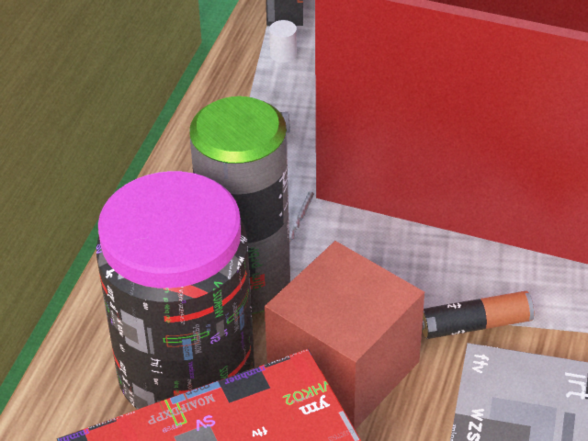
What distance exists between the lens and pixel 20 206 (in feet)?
5.25

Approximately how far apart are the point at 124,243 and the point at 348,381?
0.14 metres

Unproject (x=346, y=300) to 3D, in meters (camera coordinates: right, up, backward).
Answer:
(0.029, -0.044, -0.779)

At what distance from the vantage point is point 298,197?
922 mm

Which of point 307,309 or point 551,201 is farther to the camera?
point 551,201

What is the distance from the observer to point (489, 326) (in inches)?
32.86

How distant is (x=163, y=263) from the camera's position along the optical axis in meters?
0.71

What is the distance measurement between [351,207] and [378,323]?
162 mm

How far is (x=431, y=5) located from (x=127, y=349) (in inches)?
9.91

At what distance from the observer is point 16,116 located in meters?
1.54

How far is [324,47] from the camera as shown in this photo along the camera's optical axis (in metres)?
0.83

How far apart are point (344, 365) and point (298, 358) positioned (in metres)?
0.04

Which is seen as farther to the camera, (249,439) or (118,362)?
(118,362)

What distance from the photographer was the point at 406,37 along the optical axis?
80.2cm

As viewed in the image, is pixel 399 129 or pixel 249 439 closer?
pixel 249 439

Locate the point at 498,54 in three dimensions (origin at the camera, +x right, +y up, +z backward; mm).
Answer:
(113, 92, -788)

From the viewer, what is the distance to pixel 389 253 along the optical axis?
887mm
